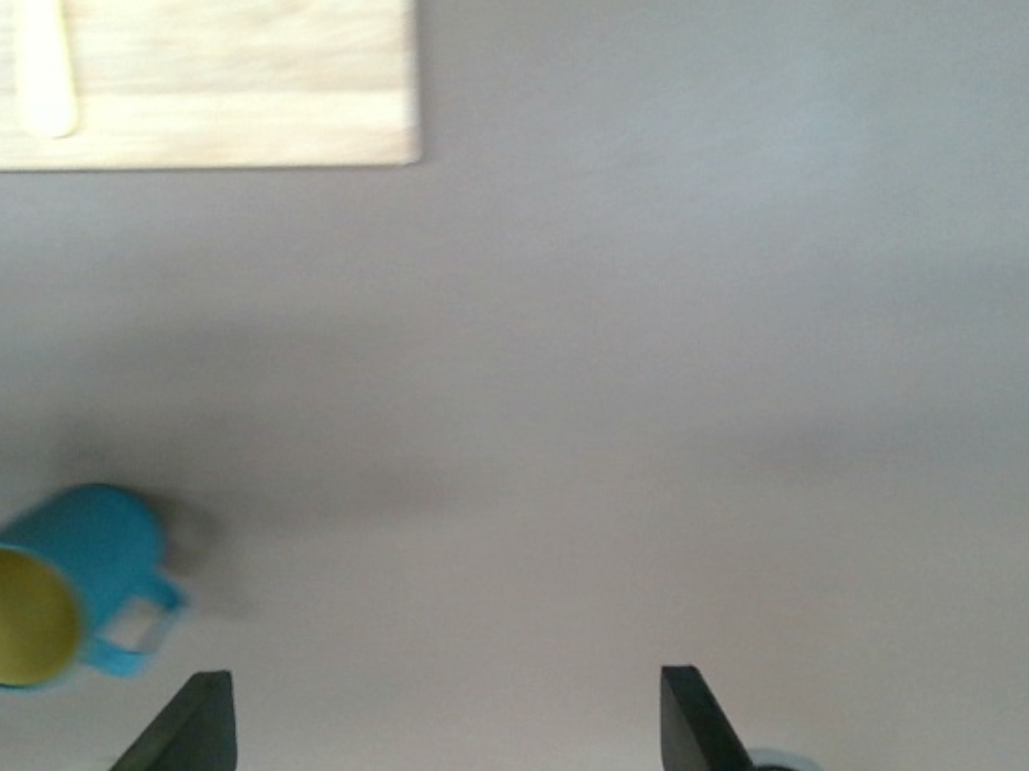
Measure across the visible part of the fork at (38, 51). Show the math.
Physical size ≈ 2.8 cm
Endpoints: (14, 55), (70, 47)
Size in pixels = √((70 − 14)² + (55 − 47)²) = 57 px
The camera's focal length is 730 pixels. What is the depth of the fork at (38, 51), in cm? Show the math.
Depth = focal length × physical size / size in pixels = 730 × 2.8 / 57 = 35.9 cm
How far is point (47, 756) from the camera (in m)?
0.46
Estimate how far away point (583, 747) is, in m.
0.49
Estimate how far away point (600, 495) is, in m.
0.45
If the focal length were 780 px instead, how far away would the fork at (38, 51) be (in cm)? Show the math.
Depth = focal length × physical size / size in pixels = 780 × 2.8 / 57 = 38.3 cm
